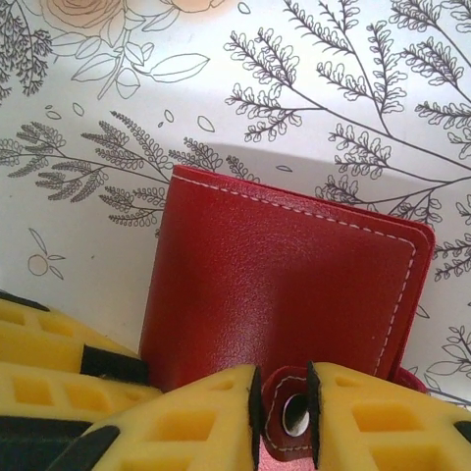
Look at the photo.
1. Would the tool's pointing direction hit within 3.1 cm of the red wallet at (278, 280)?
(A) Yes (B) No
(A)
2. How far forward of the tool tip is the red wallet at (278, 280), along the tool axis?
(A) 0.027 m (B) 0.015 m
(B)
